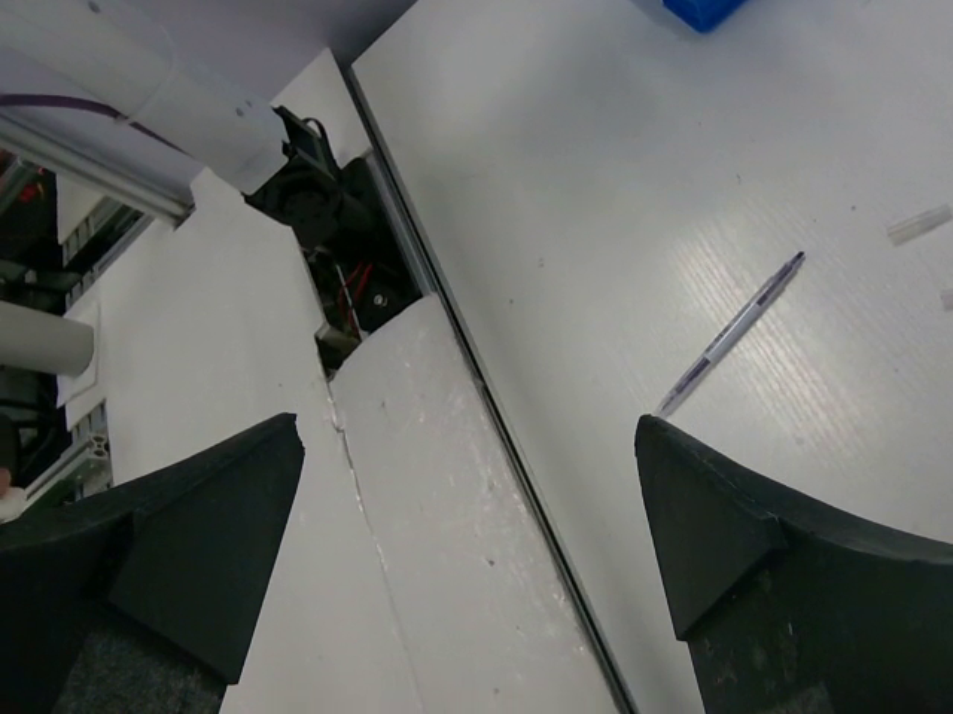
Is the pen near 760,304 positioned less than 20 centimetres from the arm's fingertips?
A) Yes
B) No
B

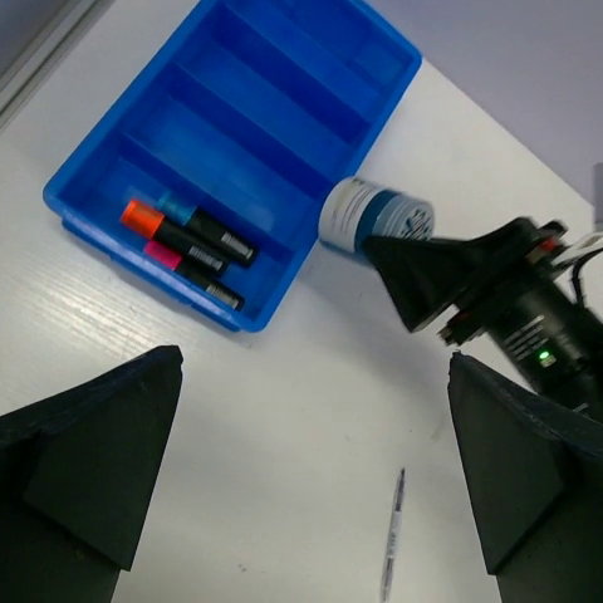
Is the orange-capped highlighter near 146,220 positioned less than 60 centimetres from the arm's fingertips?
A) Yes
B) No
A

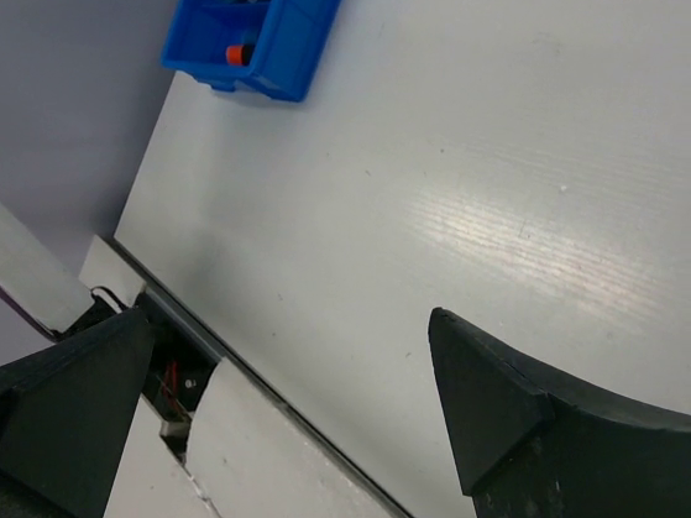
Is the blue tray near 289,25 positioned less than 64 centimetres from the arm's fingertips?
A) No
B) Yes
B

